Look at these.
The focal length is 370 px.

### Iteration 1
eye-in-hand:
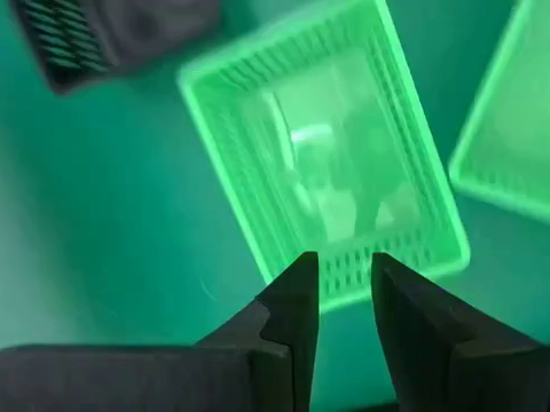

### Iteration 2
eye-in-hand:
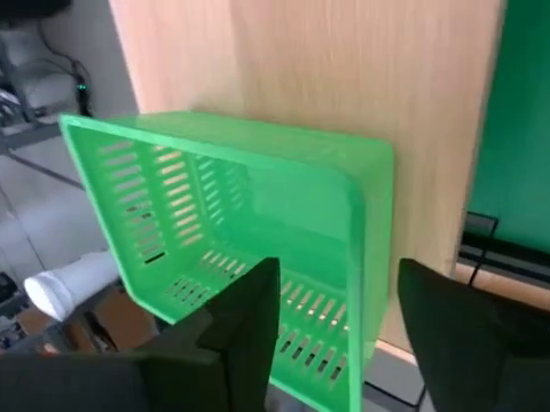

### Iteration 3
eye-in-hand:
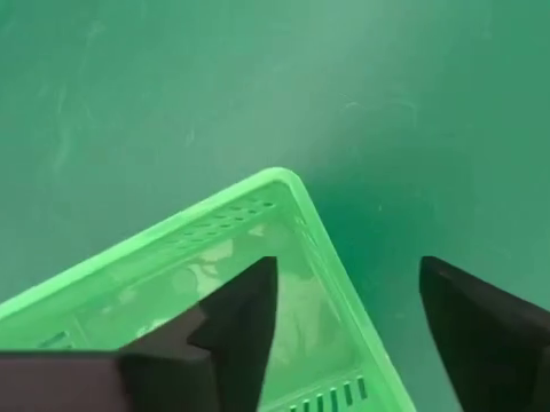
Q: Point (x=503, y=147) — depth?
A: 0.18 meters.
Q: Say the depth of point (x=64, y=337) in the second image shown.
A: 3.10 meters.
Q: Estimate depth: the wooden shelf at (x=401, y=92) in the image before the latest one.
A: 0.14 meters.
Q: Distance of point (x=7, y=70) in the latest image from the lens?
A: 0.20 meters.
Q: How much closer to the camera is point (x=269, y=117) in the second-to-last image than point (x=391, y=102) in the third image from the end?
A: 0.04 meters.
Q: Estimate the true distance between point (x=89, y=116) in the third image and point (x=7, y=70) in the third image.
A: 0.05 meters.
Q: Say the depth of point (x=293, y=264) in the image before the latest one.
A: 0.24 meters.
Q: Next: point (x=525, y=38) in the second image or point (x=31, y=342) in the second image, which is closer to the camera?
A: Point (x=525, y=38) in the second image.
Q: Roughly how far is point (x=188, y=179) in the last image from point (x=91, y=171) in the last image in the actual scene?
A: 0.05 meters.
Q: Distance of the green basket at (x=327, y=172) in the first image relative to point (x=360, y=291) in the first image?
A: 0.08 meters.
